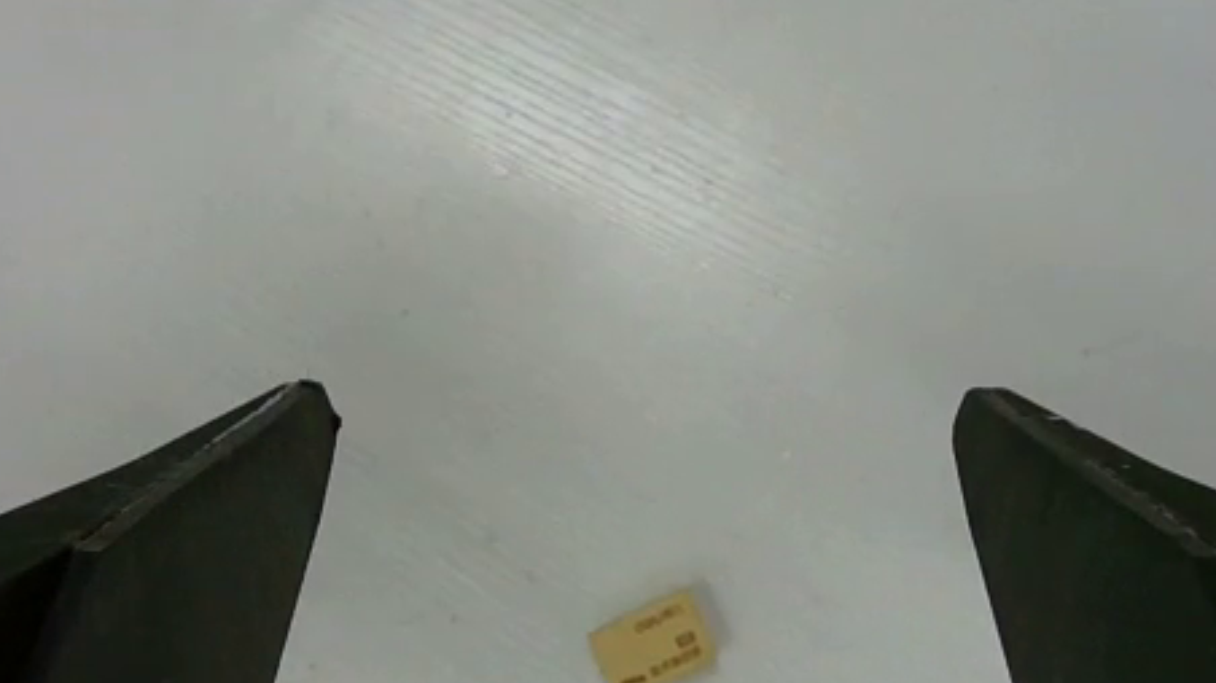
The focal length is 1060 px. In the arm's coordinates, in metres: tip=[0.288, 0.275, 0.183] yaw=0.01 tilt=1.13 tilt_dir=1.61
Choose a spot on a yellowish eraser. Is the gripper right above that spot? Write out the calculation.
Yellowish eraser: at (660, 644)
Spot straight below the gripper: (681, 489)
Offset right in the image ≈ -0.006 m
Offset up in the image ≈ -0.044 m
Image right, in the arm's axes = (cos(yaw), sin(yaw)) = (cos(0.01), sin(0.01)) = (1.000, 0.010)
Image up, in the arm's axes = (-sin(yaw), cos(yaw)) = (-0.010, 1.000)
Move = offset right × image right + offset up × image up = -0.006 × (1.000, 0.010) + (-0.044) × (-0.010, 1.000) = (-0.006, -0.044) m
Goal = tip + move = (0.288, 0.275) + (-0.006, -0.044) = (0.282, 0.231) m
Distance to move = √((-0.006)² + (-0.044)²) = 0.044 m
Lined up (within 0.02 m)? 0.044 ≥ 0.02, so no
